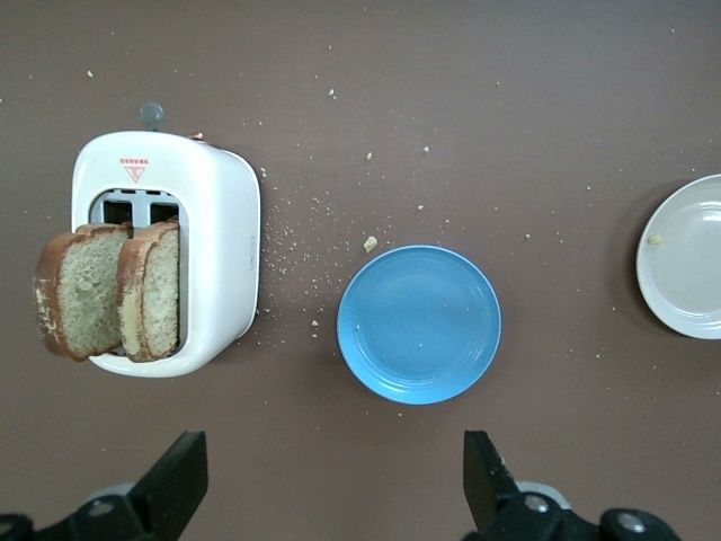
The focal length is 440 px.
the blue plate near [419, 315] camera depth (cm):
54.2
the white toaster above/below tool axis (wrist cam) (cm):
up by 12.7
the blue plate left or right of hand:
right
the white toaster offset left or right of the fingertips (cm):
left by 18.1
